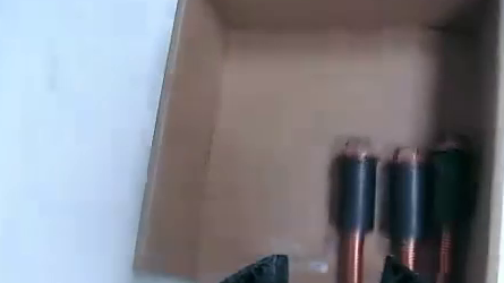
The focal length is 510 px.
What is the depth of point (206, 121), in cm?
27.5
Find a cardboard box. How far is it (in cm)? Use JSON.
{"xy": [291, 61], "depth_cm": 28.2}
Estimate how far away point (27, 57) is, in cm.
32.8
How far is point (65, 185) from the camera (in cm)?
29.9
